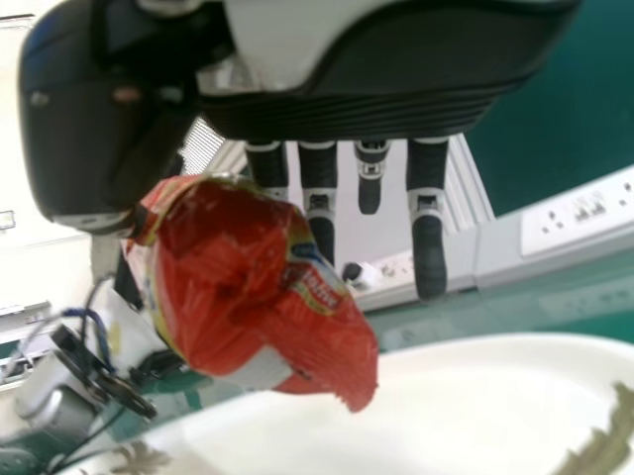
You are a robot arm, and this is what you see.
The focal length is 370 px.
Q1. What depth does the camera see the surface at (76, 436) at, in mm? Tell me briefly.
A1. The depth of the surface at (76, 436) is 182 mm.

